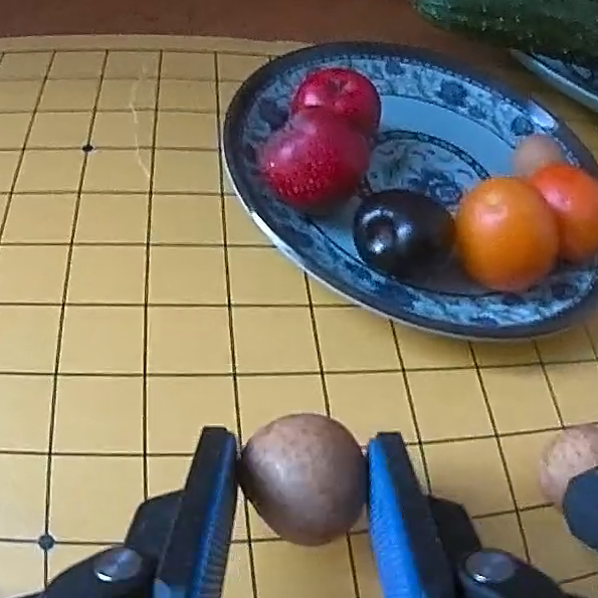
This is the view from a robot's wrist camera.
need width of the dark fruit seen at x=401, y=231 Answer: ~2.8 centimetres.
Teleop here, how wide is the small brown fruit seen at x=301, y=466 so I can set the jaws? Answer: ~2.3 centimetres.
